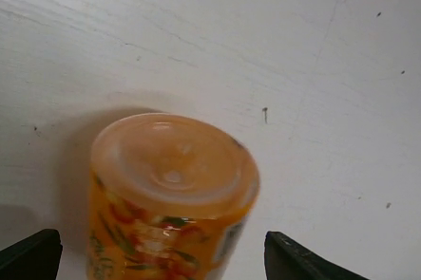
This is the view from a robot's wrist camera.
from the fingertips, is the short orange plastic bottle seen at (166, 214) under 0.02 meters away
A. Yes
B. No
B.
